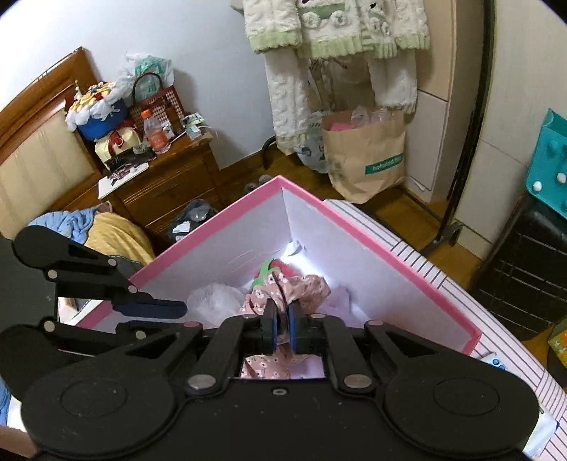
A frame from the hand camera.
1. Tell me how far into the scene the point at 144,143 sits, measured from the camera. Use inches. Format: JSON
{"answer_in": 33}
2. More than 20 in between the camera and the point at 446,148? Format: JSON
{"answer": true}
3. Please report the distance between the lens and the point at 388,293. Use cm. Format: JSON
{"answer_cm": 19}
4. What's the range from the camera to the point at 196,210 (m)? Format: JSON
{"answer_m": 0.92}
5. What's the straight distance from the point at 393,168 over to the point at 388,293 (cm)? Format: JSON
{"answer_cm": 88}
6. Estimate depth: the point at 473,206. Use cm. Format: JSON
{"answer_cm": 78}
